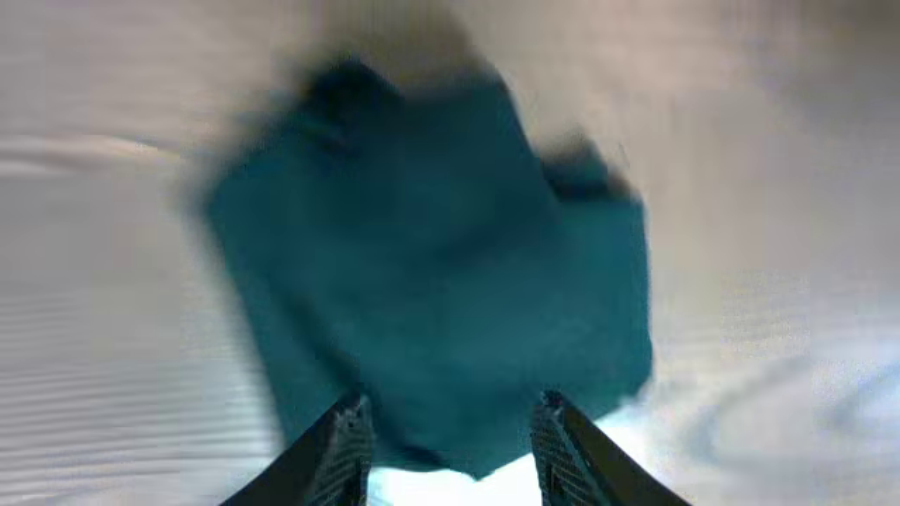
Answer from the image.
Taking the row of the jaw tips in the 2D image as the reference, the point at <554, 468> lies below it.
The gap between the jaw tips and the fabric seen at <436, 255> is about 153 mm.
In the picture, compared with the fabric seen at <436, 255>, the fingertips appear lower.
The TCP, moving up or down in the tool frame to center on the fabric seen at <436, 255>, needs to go 36 mm down.
